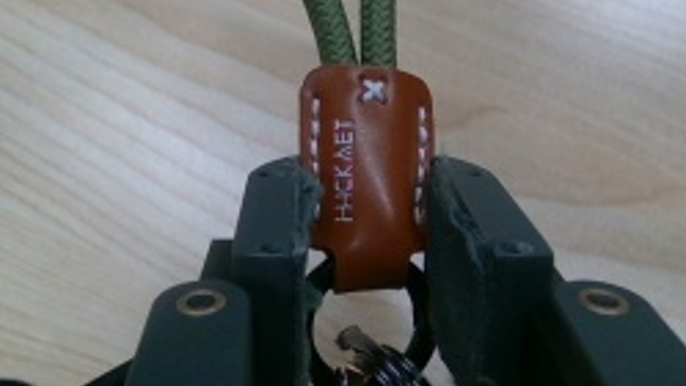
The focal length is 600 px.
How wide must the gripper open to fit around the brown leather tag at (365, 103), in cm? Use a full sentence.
The physical width of the brown leather tag at (365, 103) comes out to 1.8 centimeters.
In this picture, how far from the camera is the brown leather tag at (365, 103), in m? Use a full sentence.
From the lens, the brown leather tag at (365, 103) is about 0.095 meters away.
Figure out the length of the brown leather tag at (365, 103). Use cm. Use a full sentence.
In the real world, the longest dimension of the brown leather tag at (365, 103) is about 3.5 centimeters.
